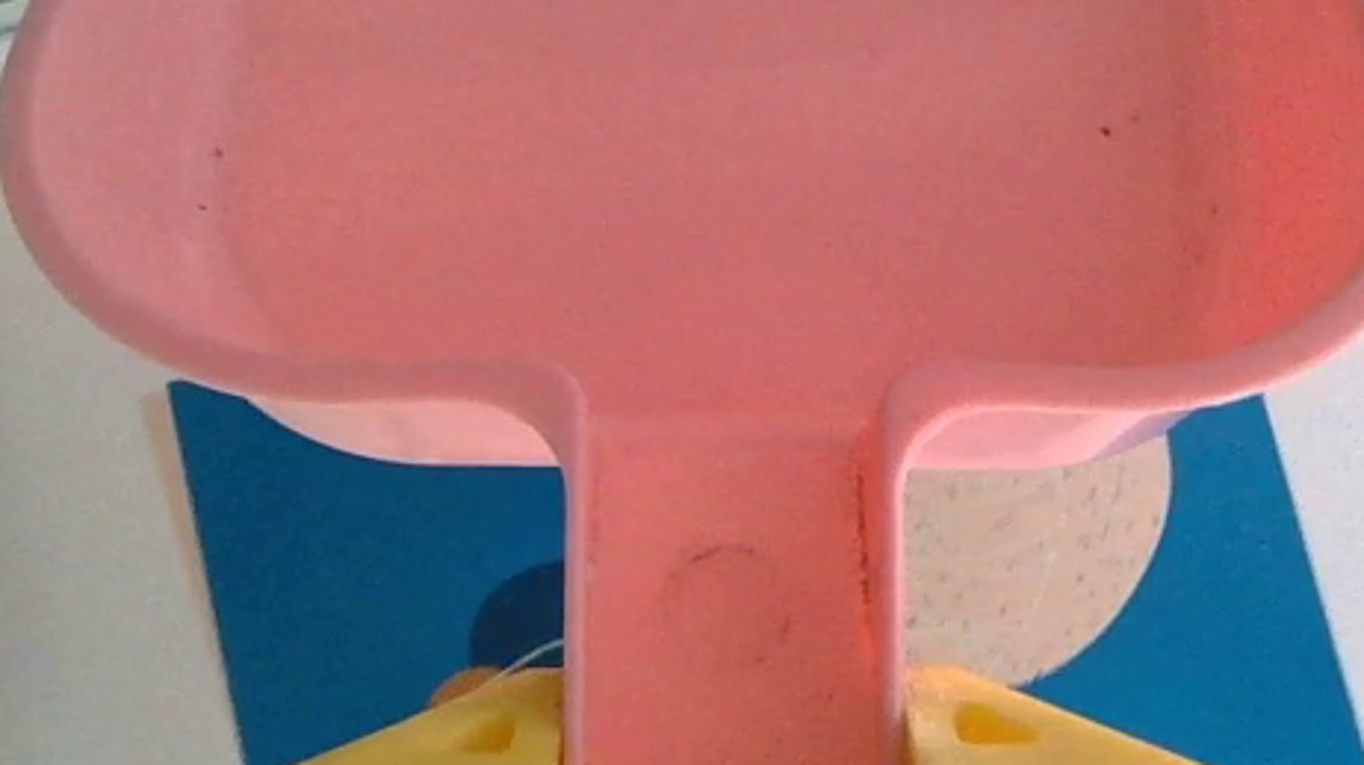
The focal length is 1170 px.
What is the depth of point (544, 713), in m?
0.084
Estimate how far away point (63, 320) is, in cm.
66.5
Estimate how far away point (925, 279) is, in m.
0.141
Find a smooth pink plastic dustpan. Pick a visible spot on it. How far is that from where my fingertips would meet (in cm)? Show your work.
Where the fingertips would meet: pixel (735, 732), depth ≈ 9.4 cm
Smooth pink plastic dustpan: pixel (757, 78), depth ≈ 14.8 cm
Ahead = object depth - fingertip depth = 14.8 - 9.4 = 5.4 cm
Right of the fingertips ≈ 0.4 cm
Down from the fingertips ≈ -6.3 cm
Distance = √(ahead² + right² + down²) = √(5.4² + 0.4² + (-6.3)²) = 8.3 cm
